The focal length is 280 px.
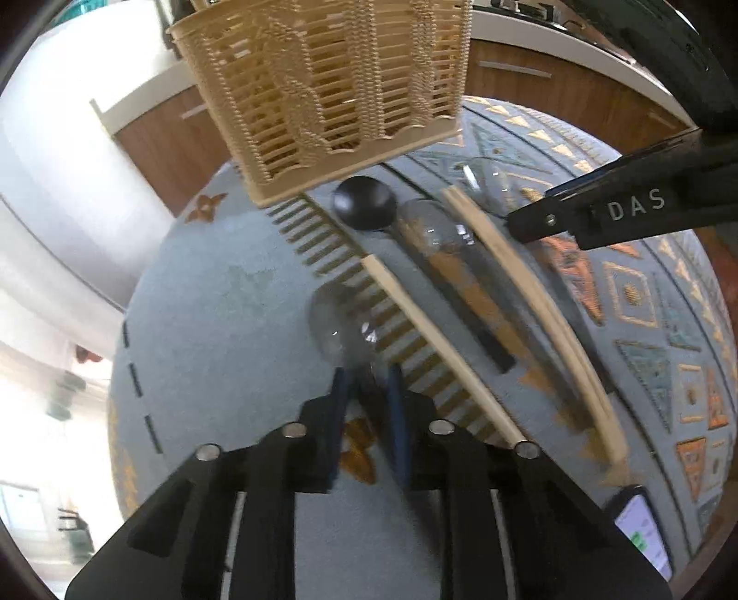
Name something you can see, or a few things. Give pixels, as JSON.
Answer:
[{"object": "clear spoon", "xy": [339, 323]}]

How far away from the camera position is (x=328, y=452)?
0.241ft

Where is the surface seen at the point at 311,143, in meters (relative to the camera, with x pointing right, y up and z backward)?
(-0.036, 0.103, -0.156)

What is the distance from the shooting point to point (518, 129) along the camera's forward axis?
8.04 inches

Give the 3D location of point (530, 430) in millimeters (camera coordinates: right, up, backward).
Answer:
(76, -59, -109)

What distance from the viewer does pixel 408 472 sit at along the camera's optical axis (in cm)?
6.6

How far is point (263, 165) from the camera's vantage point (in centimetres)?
15.6

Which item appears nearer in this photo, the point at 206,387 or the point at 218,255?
the point at 206,387

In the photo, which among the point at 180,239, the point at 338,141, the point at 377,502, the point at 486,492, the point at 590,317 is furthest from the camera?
the point at 180,239

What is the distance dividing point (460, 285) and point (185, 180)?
53.3cm

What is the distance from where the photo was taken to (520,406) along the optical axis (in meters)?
0.115

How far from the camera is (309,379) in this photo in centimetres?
13.1

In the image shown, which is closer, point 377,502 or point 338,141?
point 377,502

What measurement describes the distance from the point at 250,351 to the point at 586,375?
0.179m

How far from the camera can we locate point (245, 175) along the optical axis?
16.0cm

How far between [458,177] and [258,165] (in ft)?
0.442

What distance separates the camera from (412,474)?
6.6cm

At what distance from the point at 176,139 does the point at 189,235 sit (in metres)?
0.330
